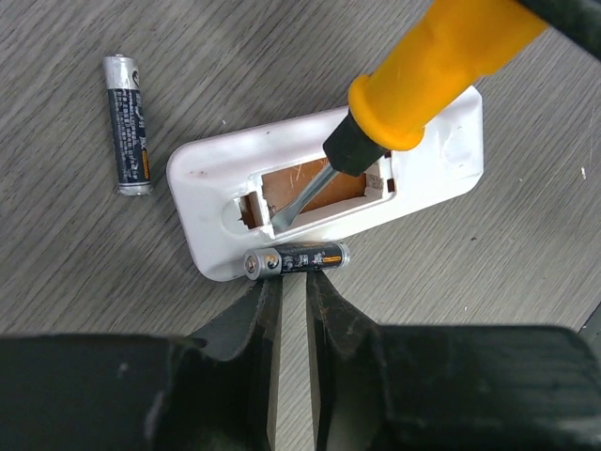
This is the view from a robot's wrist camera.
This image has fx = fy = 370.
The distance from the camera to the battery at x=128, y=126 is 12 cm.
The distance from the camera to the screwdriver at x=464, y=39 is 5 cm.
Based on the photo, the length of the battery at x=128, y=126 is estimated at 4 cm.
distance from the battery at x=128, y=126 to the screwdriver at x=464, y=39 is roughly 10 cm
